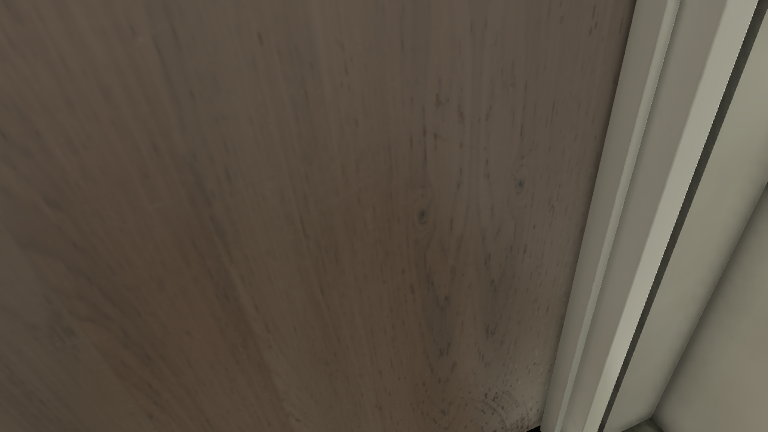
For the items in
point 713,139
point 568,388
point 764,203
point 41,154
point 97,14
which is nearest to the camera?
point 97,14

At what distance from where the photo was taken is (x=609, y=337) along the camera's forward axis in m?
0.52

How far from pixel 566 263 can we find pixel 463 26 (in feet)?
1.00

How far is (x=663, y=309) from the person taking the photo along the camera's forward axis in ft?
1.79

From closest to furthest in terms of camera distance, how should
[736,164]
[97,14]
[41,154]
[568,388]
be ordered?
[97,14] < [41,154] < [736,164] < [568,388]

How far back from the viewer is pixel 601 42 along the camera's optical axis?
0.37m

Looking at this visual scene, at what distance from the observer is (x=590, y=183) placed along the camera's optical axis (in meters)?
0.46

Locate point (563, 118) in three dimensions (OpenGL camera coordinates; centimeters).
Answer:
(15.1, 8.2, -39.7)

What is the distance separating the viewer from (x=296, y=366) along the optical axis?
45.0 centimetres

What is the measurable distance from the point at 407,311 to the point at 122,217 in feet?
0.87

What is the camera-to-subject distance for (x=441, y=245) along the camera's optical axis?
43.0 cm

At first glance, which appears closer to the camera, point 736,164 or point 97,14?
point 97,14

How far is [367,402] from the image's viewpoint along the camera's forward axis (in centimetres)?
52.8

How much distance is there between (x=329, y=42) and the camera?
29.2 centimetres

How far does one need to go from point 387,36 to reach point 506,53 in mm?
95

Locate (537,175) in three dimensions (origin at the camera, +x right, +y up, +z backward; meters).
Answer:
(0.138, 0.036, -0.424)

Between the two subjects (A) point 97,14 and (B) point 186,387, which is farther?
(B) point 186,387

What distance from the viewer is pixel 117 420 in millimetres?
405

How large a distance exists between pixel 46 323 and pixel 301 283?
18.0cm

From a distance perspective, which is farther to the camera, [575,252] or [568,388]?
[568,388]

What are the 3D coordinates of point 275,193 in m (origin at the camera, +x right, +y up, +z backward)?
(-0.078, 0.016, -0.337)

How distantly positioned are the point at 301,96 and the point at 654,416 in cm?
75.0

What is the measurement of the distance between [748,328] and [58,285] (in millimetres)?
675
